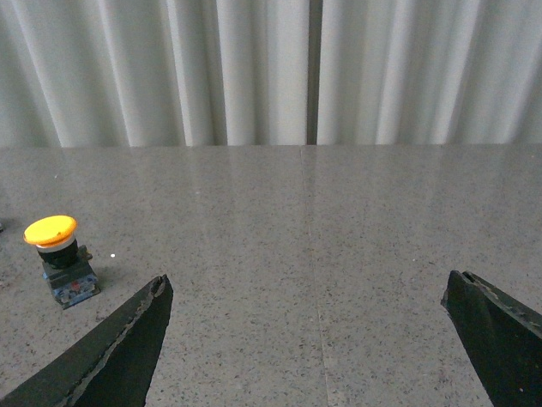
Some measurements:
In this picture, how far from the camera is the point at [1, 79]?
~24.8 in
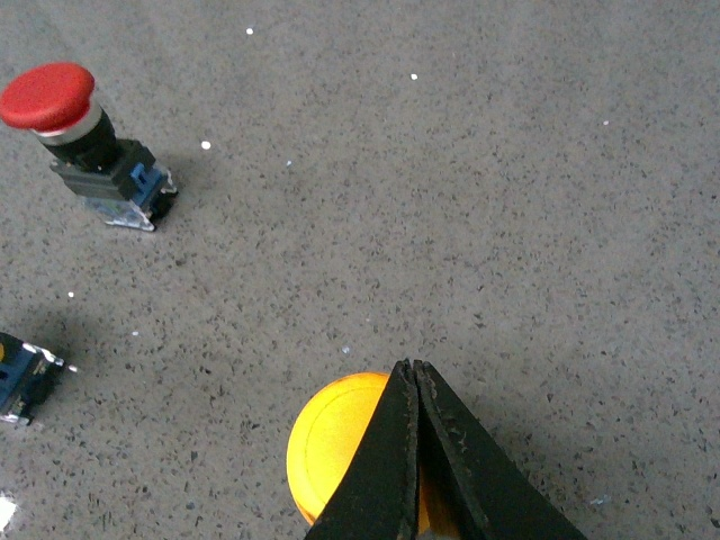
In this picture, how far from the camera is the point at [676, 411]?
~6.5 in
